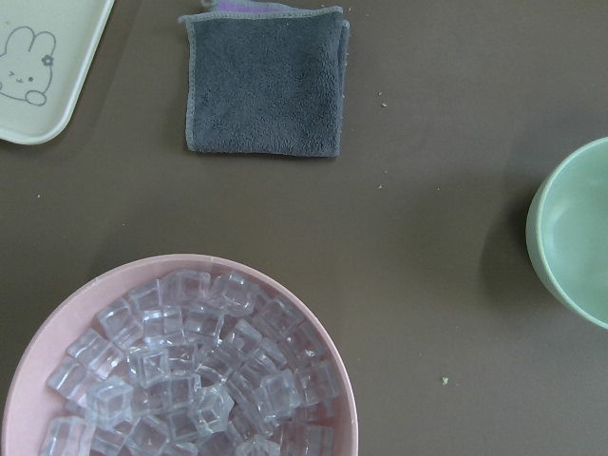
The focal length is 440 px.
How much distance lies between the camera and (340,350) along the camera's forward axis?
34.1 centimetres

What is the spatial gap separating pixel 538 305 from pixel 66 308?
333mm

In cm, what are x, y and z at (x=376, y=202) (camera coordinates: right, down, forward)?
(5.8, -1.9, 35.4)

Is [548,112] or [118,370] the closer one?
[118,370]

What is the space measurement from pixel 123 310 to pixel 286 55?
231 millimetres

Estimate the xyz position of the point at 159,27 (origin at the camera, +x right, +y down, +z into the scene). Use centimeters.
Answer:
(-12.4, -17.0, 37.3)

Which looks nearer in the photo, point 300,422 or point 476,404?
point 300,422

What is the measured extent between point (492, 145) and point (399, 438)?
0.793ft

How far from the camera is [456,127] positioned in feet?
1.18

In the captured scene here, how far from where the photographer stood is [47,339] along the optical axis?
259mm

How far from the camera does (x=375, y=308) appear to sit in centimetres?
34.5

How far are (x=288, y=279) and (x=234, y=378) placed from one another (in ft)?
0.30

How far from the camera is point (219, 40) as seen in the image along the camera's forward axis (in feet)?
1.18

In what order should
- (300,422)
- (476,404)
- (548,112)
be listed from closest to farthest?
(300,422), (476,404), (548,112)

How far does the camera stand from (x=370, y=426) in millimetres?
336

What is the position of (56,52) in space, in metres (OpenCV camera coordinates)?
(-0.210, -0.147, 0.370)

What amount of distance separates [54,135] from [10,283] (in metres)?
0.12

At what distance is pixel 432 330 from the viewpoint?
34.2 centimetres

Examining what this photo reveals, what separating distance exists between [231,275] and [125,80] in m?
0.21

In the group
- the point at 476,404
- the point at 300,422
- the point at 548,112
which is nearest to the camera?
the point at 300,422

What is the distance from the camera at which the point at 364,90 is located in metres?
0.36

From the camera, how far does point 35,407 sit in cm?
26.3

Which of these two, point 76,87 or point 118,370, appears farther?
point 76,87
